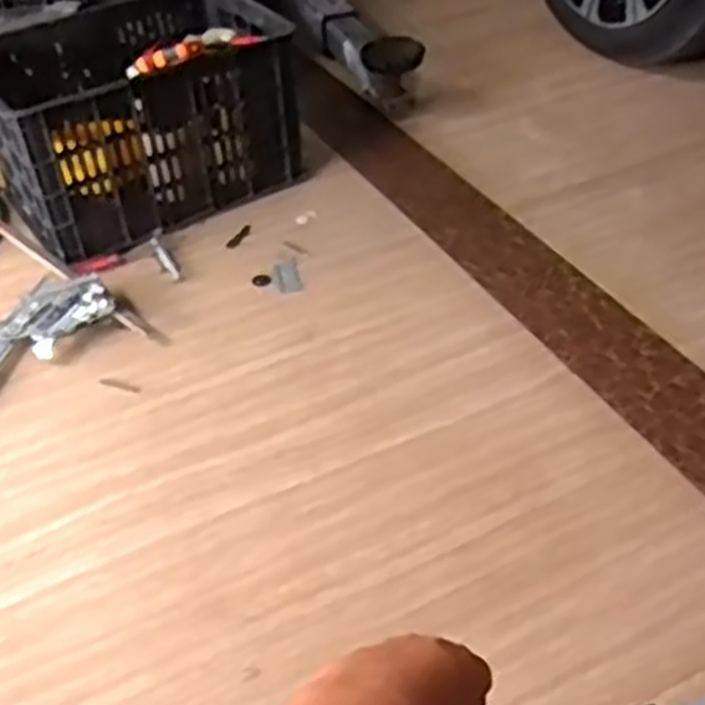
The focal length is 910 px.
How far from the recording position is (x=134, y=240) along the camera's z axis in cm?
157.7

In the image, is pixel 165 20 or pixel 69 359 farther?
pixel 165 20

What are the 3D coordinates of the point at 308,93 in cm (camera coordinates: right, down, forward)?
(-8.8, -52.1, 182.0)

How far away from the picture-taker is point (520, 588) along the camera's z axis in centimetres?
95.9

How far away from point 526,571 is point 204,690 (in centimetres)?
35.7

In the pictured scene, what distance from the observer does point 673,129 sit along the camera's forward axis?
1.768 meters

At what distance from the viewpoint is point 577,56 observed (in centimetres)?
211.9

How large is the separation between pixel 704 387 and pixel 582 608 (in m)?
0.420

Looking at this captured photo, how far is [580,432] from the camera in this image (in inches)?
45.95

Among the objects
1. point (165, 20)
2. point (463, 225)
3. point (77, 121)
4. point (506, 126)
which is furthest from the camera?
point (506, 126)

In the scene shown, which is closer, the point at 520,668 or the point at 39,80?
the point at 520,668

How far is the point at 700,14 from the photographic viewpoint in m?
1.731

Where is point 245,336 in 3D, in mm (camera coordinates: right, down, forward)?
(-162, -25, 1371)

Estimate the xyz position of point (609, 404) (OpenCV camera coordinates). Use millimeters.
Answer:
(342, 69, 1206)

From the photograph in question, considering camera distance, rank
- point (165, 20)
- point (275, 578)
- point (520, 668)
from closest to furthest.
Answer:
point (520, 668)
point (275, 578)
point (165, 20)

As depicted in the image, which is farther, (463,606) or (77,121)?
(77,121)

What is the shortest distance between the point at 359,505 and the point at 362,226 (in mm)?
624

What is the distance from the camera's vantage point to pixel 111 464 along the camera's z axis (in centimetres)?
117.4

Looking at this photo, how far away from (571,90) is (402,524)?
137.7cm

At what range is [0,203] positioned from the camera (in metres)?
1.642

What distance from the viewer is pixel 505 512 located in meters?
1.073

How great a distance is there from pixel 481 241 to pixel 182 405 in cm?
58.2

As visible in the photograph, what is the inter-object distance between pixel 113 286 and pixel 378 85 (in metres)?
0.720
